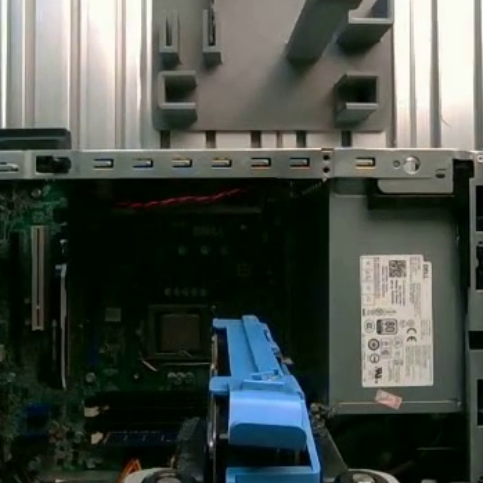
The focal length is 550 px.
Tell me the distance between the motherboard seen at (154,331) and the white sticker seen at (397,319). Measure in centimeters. Approx. 21.1 centimeters.
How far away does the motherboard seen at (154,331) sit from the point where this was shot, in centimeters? Approx. 45.5 centimeters.
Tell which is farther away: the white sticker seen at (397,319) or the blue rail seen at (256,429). The white sticker.
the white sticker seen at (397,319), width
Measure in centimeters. Approx. 4.3 centimeters.
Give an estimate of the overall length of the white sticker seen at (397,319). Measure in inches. Approx. 3.0 inches.
